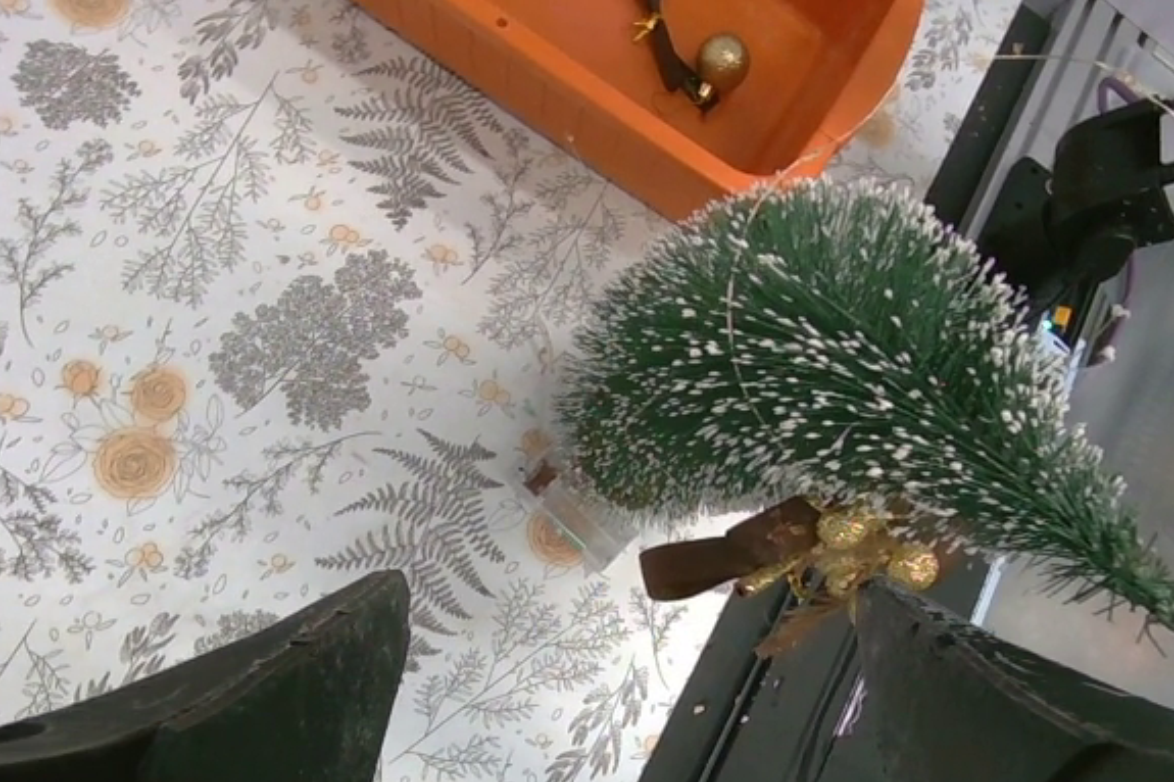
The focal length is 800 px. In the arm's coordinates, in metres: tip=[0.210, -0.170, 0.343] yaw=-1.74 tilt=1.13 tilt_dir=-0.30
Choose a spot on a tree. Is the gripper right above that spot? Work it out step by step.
Tree: pixel (809, 341)
Where the gripper would land: (485, 658)
Error right in the image ~ 0.036 m
Error up in the image ~ 0.052 m
Image right, in the arm's axes = (cos(yaw), sin(yaw)) = (cos(-1.74), sin(-1.74)) = (-0.168, -0.986)
Image up, in the arm's axes = (-sin(yaw), cos(yaw)) = (0.986, -0.168)
Move = error right * image right + error up * image up = 0.036 * (-0.168, -0.986) + 0.052 * (0.986, -0.168) = (0.045, -0.044) m
New position = tip + move = (0.210, -0.170) + (0.045, -0.044) = (0.255, -0.214) m
Length of the move = sqrt(0.045**2 + (-0.044)**2) = 0.063 m
Lined up (within 0.02 m)? 0.063 >= 0.02, so no
